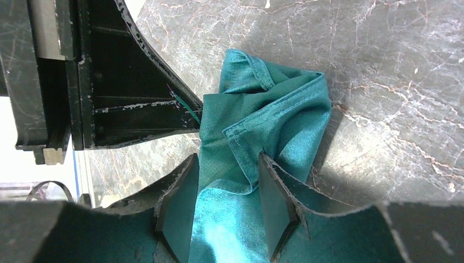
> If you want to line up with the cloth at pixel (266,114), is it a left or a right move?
Right
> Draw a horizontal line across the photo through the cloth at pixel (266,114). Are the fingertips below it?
Yes
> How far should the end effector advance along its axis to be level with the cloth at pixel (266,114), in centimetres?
Approx. 1.2 cm
